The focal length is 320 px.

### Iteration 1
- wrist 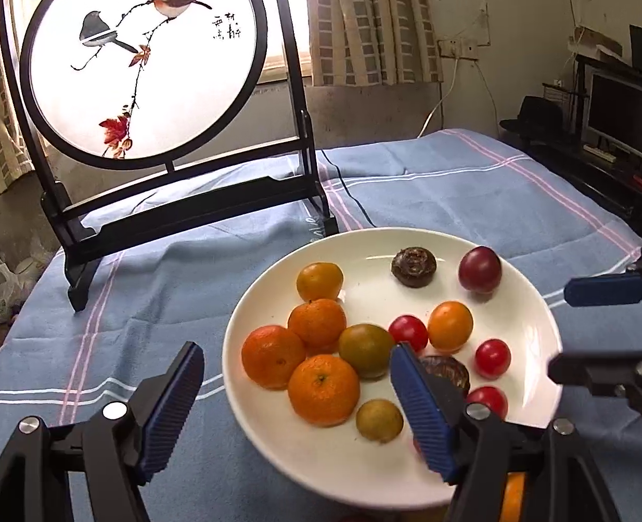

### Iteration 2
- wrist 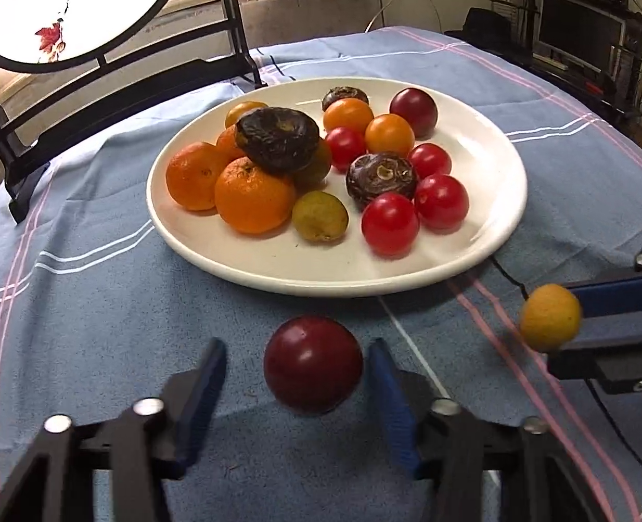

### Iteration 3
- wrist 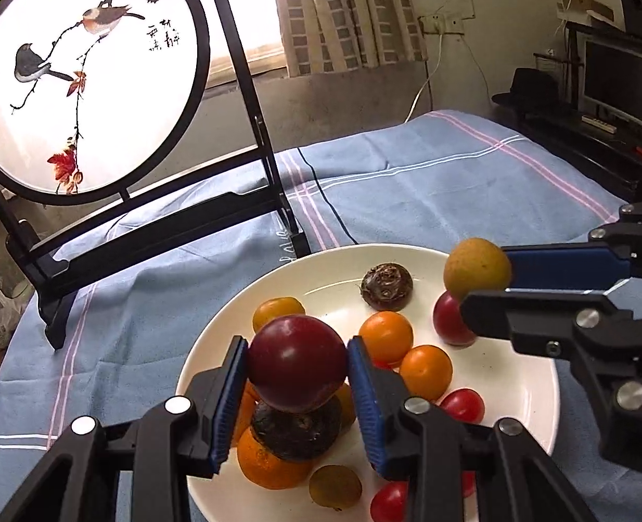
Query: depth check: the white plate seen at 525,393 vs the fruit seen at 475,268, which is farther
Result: the white plate
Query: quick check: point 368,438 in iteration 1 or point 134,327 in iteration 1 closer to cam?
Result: point 368,438 in iteration 1
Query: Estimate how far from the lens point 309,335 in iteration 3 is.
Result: about 10.6cm
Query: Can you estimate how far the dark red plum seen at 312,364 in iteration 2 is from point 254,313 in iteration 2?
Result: about 6.0cm
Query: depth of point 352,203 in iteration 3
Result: about 40.5cm
